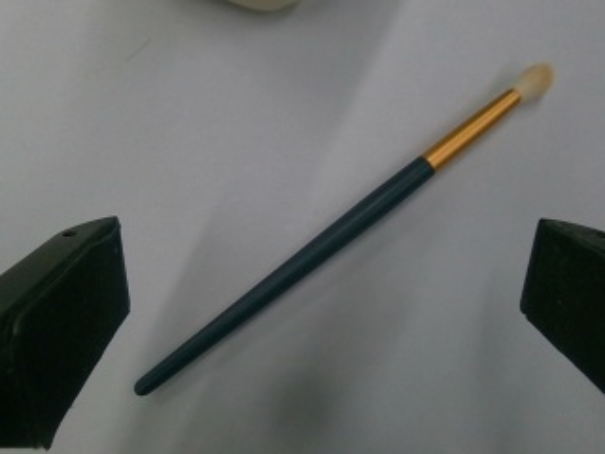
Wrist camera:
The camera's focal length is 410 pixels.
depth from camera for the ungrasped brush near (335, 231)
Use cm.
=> Roughly 13 cm.
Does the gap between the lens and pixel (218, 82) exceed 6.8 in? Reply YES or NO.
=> NO
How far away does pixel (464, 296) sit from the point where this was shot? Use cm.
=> Estimated at 13 cm.
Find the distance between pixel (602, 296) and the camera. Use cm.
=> About 8 cm from the camera.
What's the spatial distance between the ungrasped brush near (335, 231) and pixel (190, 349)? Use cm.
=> Around 6 cm, point to point.
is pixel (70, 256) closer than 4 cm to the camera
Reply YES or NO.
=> NO
